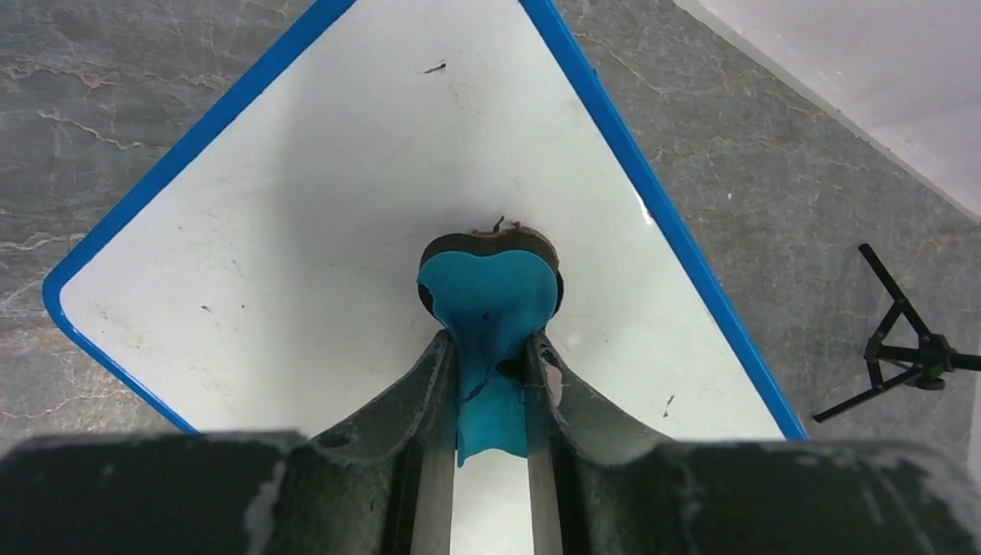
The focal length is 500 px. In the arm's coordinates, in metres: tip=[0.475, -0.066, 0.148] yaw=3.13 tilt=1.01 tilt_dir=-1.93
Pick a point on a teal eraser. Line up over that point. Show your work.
Teal eraser: pixel (488, 283)
Going straight down, the gripper lands at: (491, 341)
Gap right in the picture ≈ -0.009 m
Gap up in the picture ≈ 0.017 m
Picture right, in the arm's axes = (cos(yaw), sin(yaw)) = (cos(3.13), sin(3.13)) = (-1.000, 0.012)
Picture up, in the arm's axes = (-sin(yaw), cos(yaw)) = (-0.012, -1.000)
Move = gap right · picture right + gap up · picture up = -0.009 · (-1.000, 0.012) + 0.017 · (-0.012, -1.000) = (0.009, -0.017) m
New position = tip + move = (0.475, -0.066) + (0.009, -0.017) = (0.484, -0.083) m
Distance to move = √(0.009² + (-0.017)²) = 0.019 m
Lined up to begin with (within 0.02 m)? 0.019 < 0.02, so yes
